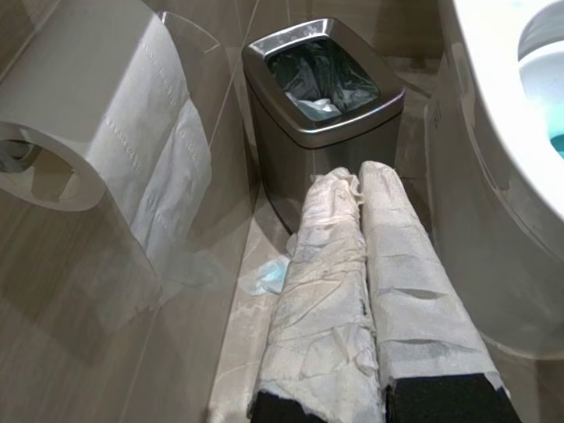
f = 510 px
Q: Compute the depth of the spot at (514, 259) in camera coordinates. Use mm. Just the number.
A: 596
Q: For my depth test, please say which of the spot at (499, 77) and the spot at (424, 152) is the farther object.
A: spot at (424, 152)
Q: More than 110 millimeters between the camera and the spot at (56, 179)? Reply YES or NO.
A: YES
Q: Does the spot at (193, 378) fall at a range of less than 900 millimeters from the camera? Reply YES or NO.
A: YES
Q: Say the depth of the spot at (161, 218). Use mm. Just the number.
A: 300
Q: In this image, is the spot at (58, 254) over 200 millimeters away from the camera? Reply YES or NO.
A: YES
